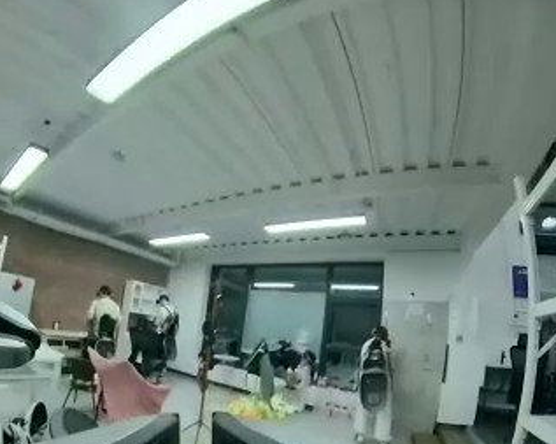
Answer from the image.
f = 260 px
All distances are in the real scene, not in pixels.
The distance separating the point at (263, 153) and the point at (309, 390) is roughly 12.1 ft.
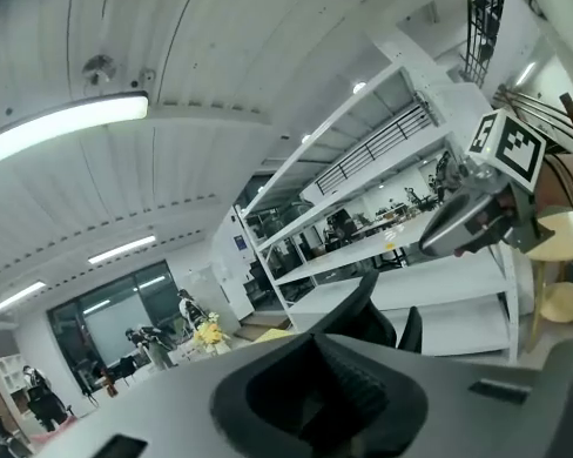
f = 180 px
The distance separating the point at (285, 85) and the point at (248, 114) is roughly 1.8 ft.
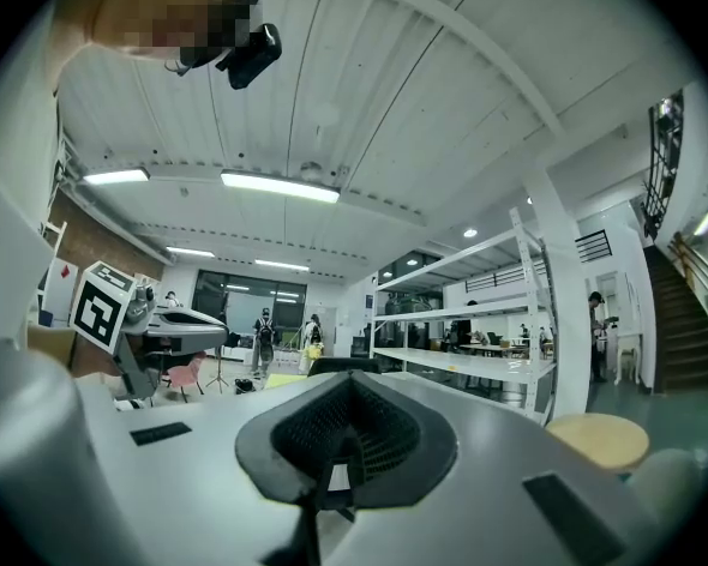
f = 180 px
The distance separating the point at (375, 150) and the point at (496, 181) is roughly 4.4 ft.
